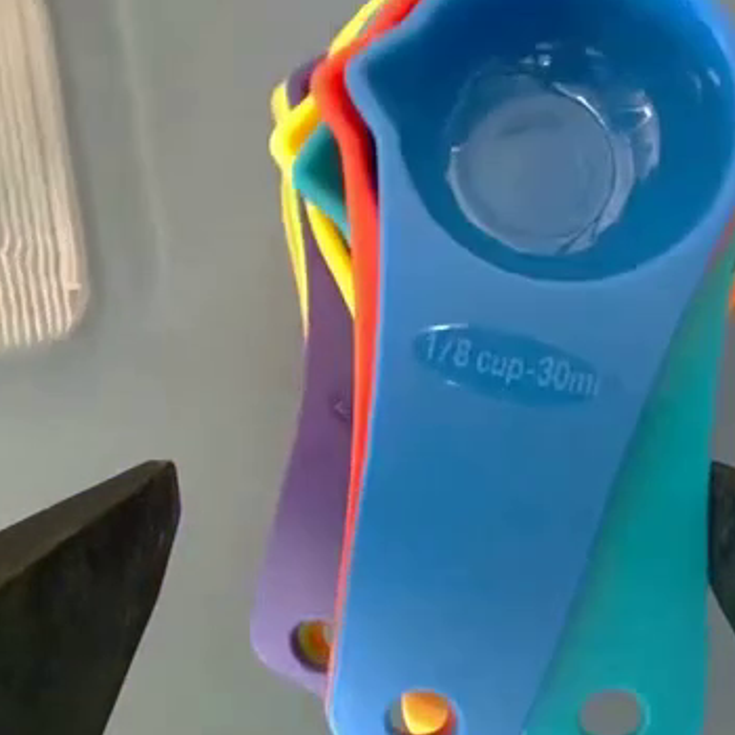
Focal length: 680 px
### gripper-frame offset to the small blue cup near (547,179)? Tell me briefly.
Approximately 1.4 cm right, 4.8 cm up and 0.2 cm forward.

